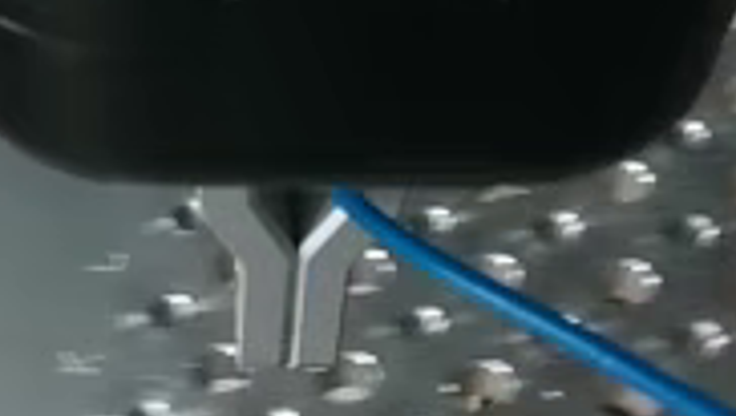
[request] Camera-to-spot at (564,369) range?
[reply] 18.8 cm
[request] From this vantage point, how far off is the spot at (268,58)?
[reply] 8.1 cm
[request] How far is the spot at (143,195) located from the spot at (458,232)?
[reply] 5.5 cm
